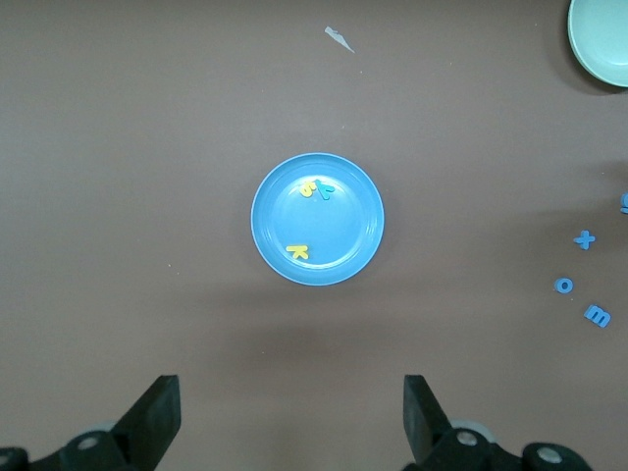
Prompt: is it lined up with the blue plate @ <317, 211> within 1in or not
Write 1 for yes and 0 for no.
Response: 0

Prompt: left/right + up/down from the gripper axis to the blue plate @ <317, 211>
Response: 0.4in to the right, then 2.7in up

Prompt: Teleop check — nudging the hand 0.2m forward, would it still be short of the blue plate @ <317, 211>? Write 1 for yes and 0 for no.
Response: 1

